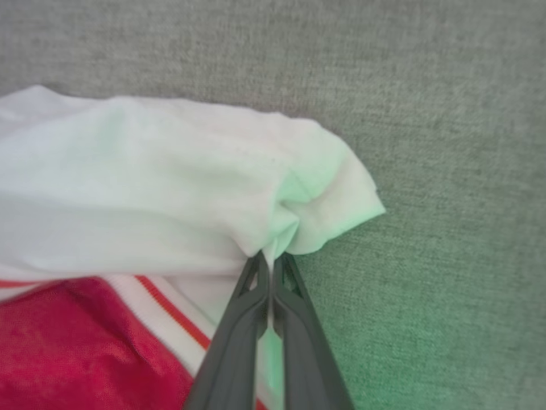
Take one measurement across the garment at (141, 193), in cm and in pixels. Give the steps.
Physical size ≈ 8.7 cm
Opposite edges: (125, 342), (152, 99)
Size in the image = √((152 − 125)² + (342 − 99)²) = 244 px
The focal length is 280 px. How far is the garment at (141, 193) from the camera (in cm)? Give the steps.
Depth = focal length × physical size / size in the image = 280 × 8.7 / 244 = 10.0 cm
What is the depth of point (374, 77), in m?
0.094
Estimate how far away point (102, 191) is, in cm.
9.6
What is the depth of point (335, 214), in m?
0.092
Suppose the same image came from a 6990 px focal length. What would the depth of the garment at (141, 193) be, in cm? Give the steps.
Depth = focal length × physical size / size in the image = 6990 × 8.7 / 244 = 249.2 cm
